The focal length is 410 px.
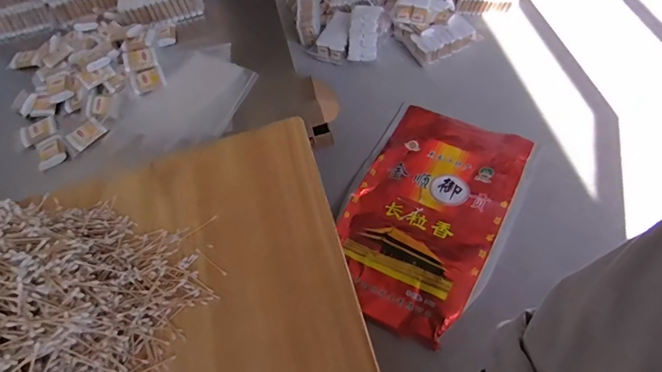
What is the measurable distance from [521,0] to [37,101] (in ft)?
5.456

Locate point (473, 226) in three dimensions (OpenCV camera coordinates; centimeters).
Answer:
(40.2, 11.4, 114.5)

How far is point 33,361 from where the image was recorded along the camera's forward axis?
47.0 cm

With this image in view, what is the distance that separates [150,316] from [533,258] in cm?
87.4

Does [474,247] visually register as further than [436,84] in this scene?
No

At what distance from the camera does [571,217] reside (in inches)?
42.44

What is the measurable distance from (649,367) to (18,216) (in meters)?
0.736

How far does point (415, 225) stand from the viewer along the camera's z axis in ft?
3.865

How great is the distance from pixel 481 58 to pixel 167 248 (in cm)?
125.6

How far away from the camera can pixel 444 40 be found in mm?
1478

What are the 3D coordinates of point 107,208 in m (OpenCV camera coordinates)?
(-0.400, 0.041, 0.728)

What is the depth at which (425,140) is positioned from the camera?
4.361ft

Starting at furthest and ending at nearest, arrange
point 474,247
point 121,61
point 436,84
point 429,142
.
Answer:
1. point 436,84
2. point 429,142
3. point 474,247
4. point 121,61

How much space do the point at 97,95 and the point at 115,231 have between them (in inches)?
17.19

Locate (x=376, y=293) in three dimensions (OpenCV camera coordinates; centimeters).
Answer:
(12.4, 29.1, 110.4)

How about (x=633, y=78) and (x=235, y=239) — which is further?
(x=633, y=78)

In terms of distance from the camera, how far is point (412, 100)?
5.085 feet

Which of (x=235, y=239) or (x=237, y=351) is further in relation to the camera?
(x=235, y=239)

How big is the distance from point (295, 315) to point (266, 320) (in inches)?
1.64

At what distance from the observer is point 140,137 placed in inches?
36.12

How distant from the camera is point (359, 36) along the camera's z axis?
60.58 inches

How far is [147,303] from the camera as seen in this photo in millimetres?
594

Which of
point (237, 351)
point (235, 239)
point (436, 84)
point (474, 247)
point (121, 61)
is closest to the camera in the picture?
point (237, 351)
